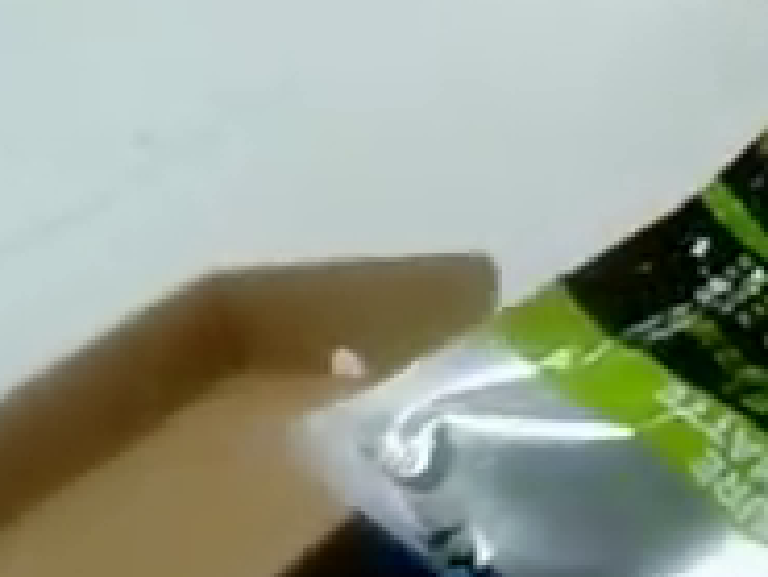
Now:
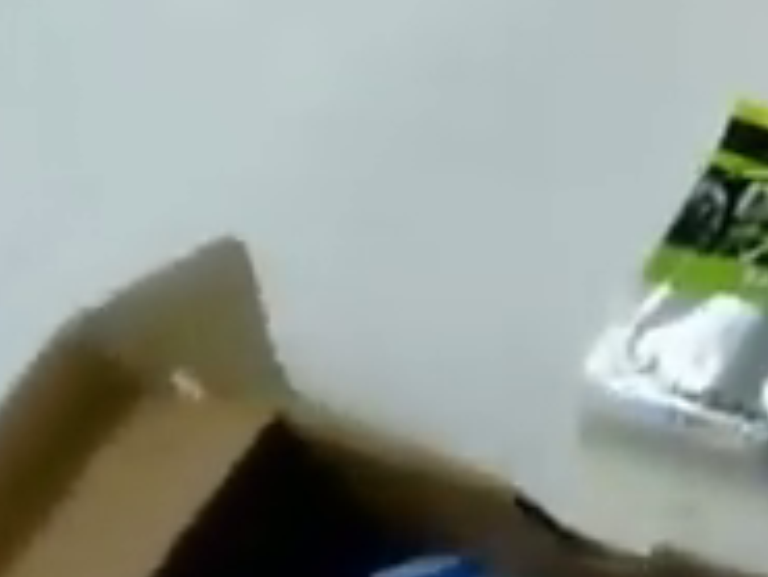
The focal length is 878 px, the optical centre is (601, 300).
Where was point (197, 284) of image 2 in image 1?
[405, 288]
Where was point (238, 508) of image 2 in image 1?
hidden
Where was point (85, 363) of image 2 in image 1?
[210, 319]
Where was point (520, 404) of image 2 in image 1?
hidden
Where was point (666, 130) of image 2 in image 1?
hidden
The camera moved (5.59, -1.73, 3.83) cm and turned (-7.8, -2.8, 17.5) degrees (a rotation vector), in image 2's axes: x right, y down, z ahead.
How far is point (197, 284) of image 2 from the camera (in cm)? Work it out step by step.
Match in image 1: (405, 288)
Lens distortion: too large to triangulate
Estimated depth ≈ 20.7 cm
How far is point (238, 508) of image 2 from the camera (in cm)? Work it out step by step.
Match in image 1: hidden, so can't triangulate
Estimated depth ≈ 17.9 cm
